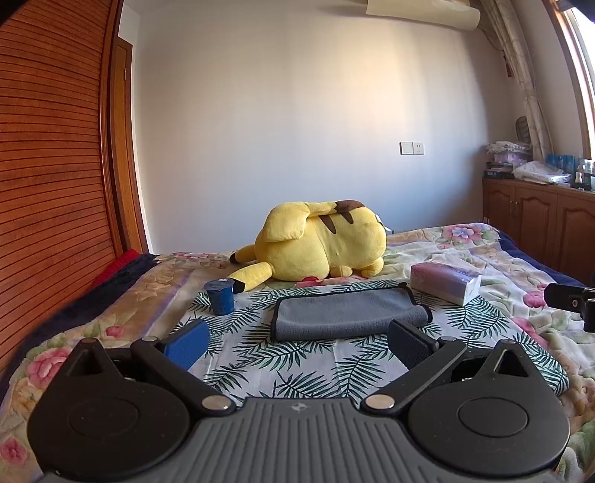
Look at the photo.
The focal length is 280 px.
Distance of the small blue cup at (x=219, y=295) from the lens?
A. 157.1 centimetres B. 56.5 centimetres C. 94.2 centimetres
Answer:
B.
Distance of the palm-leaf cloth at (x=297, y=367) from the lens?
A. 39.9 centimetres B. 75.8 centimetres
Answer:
A.
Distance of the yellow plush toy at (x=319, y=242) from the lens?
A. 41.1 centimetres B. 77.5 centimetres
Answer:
B.
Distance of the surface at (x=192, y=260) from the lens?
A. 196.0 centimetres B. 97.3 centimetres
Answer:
B.
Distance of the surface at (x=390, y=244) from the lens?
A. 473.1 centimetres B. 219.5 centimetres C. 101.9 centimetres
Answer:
C.
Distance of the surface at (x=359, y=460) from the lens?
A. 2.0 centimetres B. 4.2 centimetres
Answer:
B.
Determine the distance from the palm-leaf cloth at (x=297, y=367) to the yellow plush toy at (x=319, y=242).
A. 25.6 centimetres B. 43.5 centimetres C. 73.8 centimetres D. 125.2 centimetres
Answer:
B.
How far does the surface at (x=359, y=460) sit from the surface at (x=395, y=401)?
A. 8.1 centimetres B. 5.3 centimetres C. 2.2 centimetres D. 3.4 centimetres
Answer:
C.
